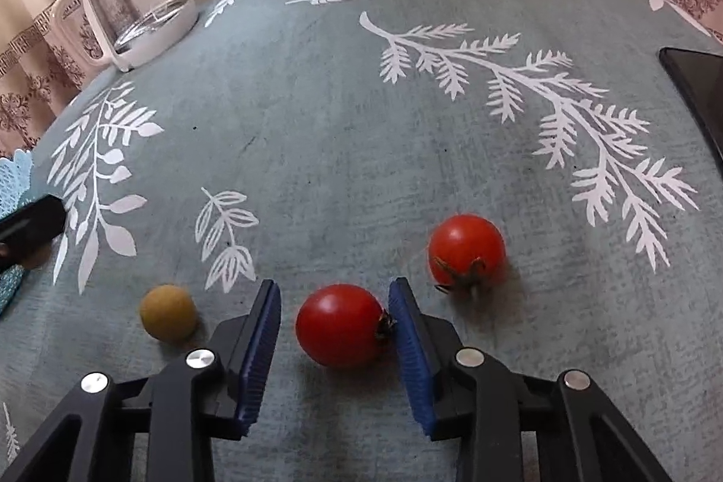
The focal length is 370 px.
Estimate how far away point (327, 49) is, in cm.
26.4
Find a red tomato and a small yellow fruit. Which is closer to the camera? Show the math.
Red tomato: at (337, 322), depth ≈ 10.5 cm
Small yellow fruit: at (166, 312), depth ≈ 13.8 cm
Comparison: 10.5 < 13.8
Answer: red tomato
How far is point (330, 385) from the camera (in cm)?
11.6
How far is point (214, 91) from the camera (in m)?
0.28
